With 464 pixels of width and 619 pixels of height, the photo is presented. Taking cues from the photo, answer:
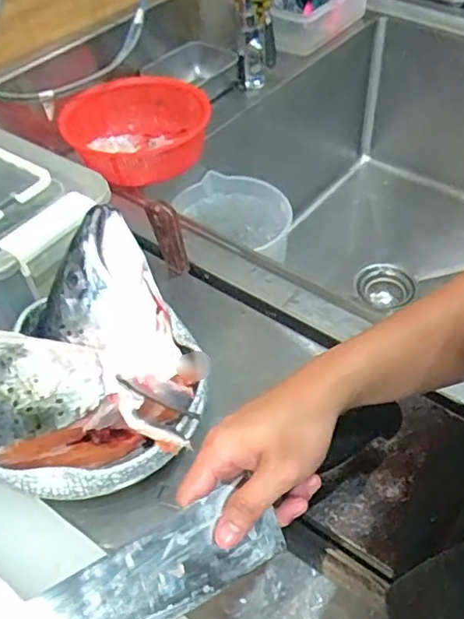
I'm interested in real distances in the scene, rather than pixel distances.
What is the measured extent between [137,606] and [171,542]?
0.041 meters

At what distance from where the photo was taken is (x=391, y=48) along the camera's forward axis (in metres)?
1.176

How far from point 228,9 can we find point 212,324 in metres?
0.687

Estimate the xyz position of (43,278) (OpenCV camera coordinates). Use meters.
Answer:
(-0.171, -0.025, 0.569)

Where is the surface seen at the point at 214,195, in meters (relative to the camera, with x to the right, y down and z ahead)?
(-0.023, -0.167, 0.917)

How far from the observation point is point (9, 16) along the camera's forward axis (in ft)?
2.614

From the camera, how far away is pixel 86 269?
51.1 cm

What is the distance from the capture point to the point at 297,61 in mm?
1020

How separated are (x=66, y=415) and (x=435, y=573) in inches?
11.59

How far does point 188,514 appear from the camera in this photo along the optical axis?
363 mm

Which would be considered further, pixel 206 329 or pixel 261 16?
pixel 261 16

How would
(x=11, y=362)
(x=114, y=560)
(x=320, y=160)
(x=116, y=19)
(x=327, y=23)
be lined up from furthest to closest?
(x=320, y=160), (x=327, y=23), (x=116, y=19), (x=11, y=362), (x=114, y=560)

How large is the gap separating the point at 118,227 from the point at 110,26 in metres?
0.503

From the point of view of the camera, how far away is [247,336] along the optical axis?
2.092 ft

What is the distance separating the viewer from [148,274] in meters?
0.531

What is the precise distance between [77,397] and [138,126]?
1.849 ft

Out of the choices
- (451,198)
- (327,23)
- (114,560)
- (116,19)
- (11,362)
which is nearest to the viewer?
(114,560)

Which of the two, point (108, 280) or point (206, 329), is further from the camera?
point (206, 329)

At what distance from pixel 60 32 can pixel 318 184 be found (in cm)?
69.4

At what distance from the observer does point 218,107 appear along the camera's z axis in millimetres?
984

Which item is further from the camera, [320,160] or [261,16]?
[320,160]

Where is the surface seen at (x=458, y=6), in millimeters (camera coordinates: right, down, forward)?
(419, -548, 1116)

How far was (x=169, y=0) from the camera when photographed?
37.65 inches
